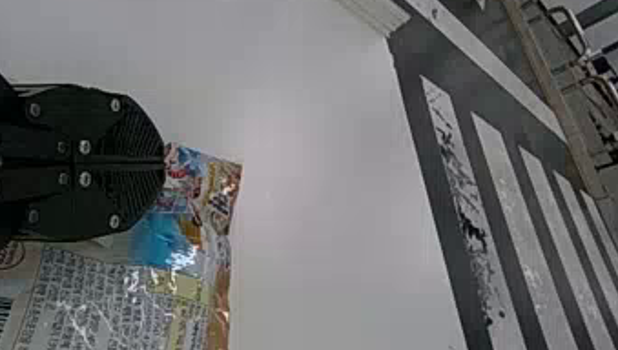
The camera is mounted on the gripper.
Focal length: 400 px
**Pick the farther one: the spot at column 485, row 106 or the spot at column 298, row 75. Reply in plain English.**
The spot at column 485, row 106, by depth.

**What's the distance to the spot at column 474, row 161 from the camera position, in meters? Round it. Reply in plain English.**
It's about 2.9 m away.

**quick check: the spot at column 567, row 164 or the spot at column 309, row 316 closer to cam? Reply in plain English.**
I'd say the spot at column 309, row 316.

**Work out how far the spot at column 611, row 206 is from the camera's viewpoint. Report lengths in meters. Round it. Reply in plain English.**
I'd estimate 5.8 m.

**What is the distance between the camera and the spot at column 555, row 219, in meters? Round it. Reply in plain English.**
3.7 m.

